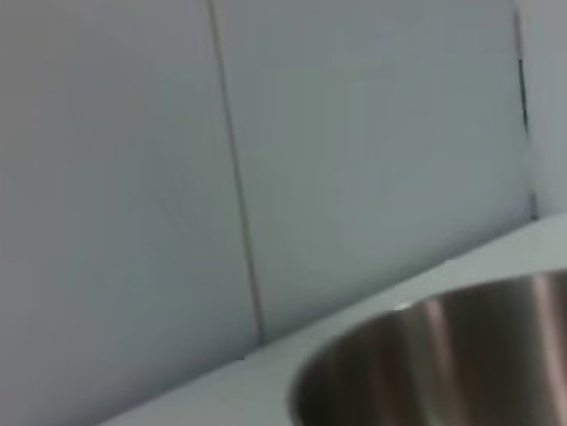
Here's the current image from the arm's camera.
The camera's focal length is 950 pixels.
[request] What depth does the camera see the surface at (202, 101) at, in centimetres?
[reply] About 62.8 cm.
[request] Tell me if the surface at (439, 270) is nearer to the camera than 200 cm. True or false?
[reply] True.
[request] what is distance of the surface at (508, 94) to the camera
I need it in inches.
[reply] About 35.1 in.
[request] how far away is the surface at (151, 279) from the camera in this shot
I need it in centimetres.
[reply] About 60.5 cm.
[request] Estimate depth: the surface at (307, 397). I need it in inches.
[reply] About 12.5 in.
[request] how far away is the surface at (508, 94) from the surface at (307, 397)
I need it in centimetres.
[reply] About 62.9 cm.
